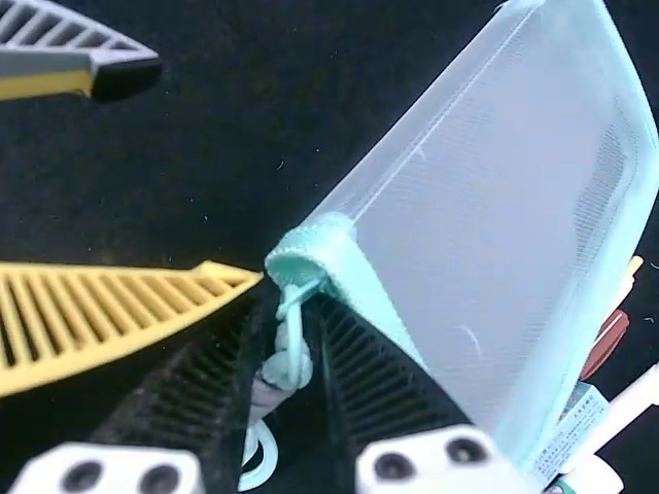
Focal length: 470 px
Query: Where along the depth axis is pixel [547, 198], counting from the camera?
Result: The estimated depth of pixel [547, 198] from the camera is 23.9 centimetres.
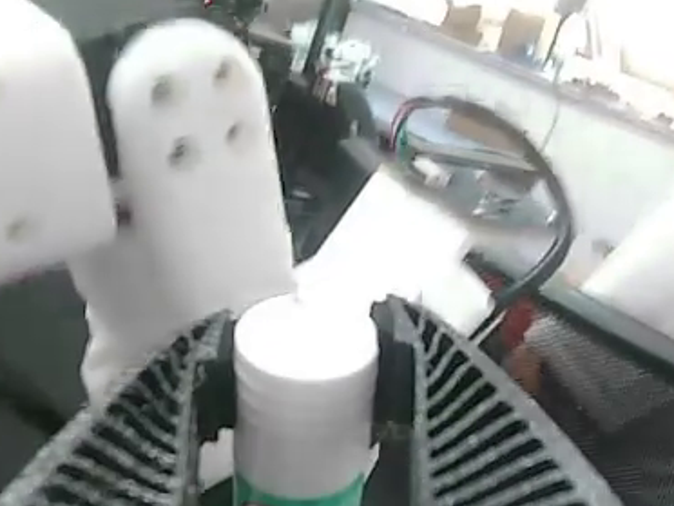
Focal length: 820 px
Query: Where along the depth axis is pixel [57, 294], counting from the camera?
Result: The estimated depth of pixel [57, 294] from the camera is 70.2 centimetres.
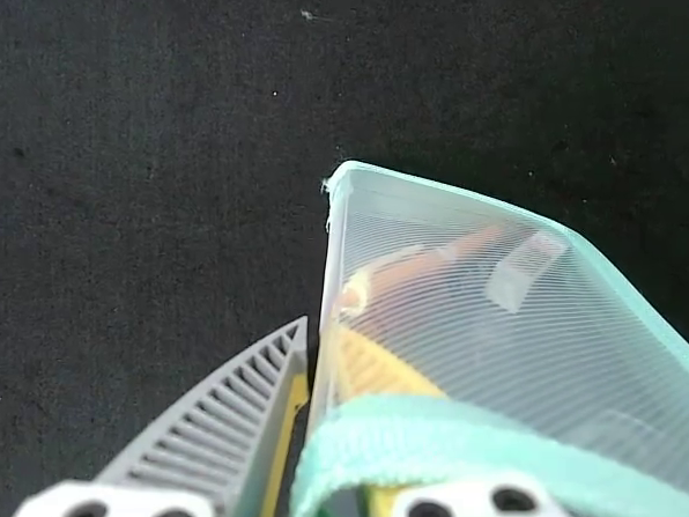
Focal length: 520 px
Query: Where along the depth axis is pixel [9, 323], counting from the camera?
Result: The estimated depth of pixel [9, 323] from the camera is 26.0 centimetres.
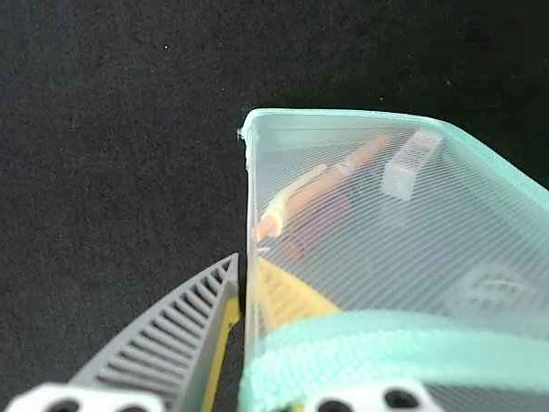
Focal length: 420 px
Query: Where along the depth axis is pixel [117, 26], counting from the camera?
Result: The estimated depth of pixel [117, 26] from the camera is 24.0 centimetres.
